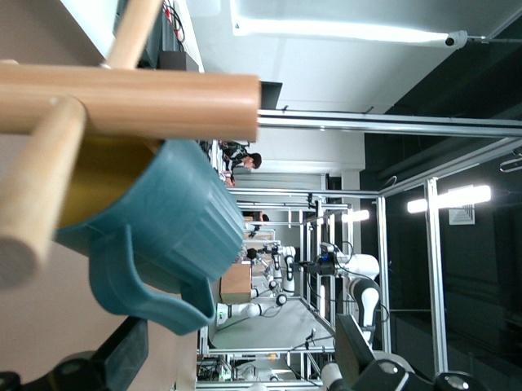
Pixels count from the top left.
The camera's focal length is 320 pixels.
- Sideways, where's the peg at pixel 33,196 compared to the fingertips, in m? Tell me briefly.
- Just about 0.049 metres to the left.
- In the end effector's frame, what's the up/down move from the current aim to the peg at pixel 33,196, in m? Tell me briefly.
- I'd say 0.070 metres up.
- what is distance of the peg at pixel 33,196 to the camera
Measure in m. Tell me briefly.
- Somewhere near 0.080 metres.
